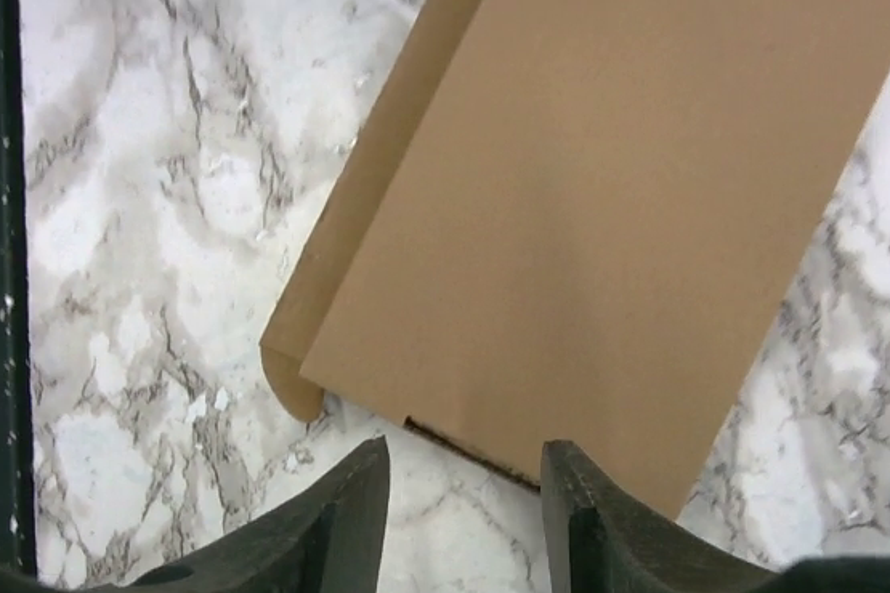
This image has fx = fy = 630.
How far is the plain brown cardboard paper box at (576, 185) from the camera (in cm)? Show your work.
Physical size ~ 14.8 cm
Opposite edges: (382, 94), (787, 285)
Apparent size = sqrt((787 - 382)**2 + (285 - 94)**2) = 448 px
Distance = focal length * physical size / apparent size = 630 * 14.8 / 448 = 20.8 cm
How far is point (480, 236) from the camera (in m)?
0.206
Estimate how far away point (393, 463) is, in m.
0.238
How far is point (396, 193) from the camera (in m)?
0.210
